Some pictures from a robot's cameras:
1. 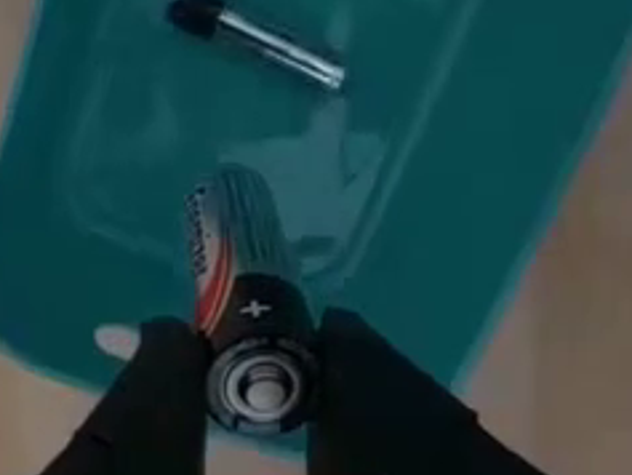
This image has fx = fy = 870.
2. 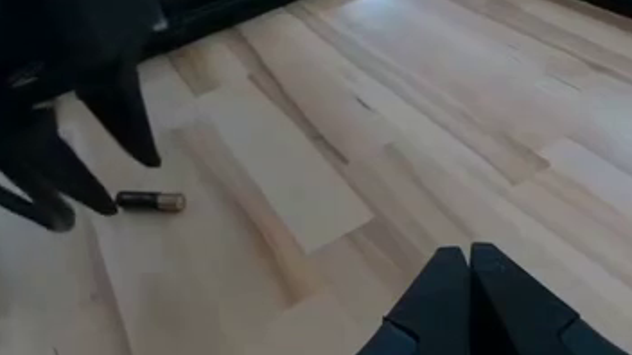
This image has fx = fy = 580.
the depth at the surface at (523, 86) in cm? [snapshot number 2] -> 36.6 cm
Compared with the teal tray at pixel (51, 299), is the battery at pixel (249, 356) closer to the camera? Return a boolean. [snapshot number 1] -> true
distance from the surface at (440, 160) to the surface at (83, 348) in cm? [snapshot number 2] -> 20.6 cm
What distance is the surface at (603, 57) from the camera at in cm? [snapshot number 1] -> 16.1 cm
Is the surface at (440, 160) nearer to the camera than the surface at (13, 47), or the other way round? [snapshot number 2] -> the surface at (13, 47)
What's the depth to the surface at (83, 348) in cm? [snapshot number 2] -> 29.3 cm
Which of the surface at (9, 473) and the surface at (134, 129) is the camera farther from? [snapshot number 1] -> the surface at (9, 473)
